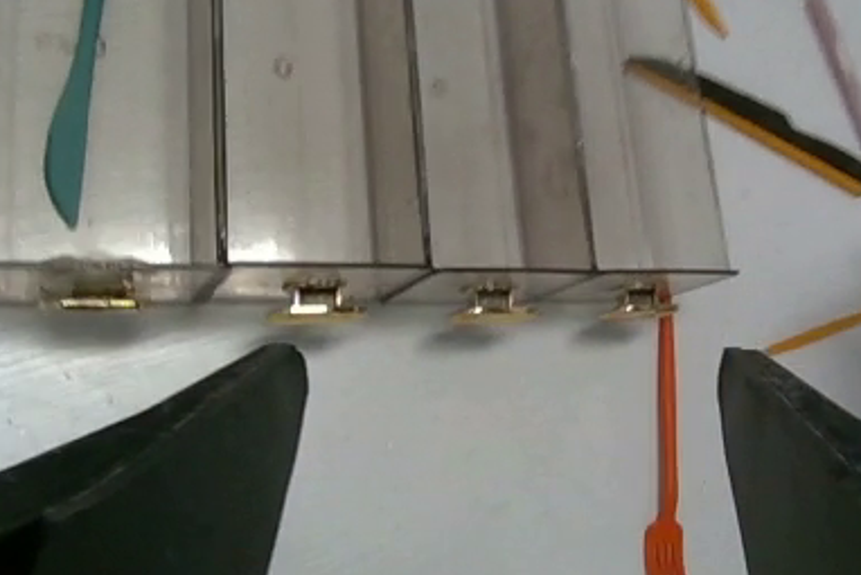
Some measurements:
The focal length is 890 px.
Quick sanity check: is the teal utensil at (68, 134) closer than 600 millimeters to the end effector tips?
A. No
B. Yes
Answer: B. Yes
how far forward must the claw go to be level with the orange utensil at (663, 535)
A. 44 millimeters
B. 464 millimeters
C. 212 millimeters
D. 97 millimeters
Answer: D. 97 millimeters
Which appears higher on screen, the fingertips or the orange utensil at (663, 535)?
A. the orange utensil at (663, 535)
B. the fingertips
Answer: B. the fingertips
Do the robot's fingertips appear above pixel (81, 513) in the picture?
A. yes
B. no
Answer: A. yes
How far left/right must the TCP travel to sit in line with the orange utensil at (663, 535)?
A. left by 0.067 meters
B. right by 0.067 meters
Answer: B. right by 0.067 meters
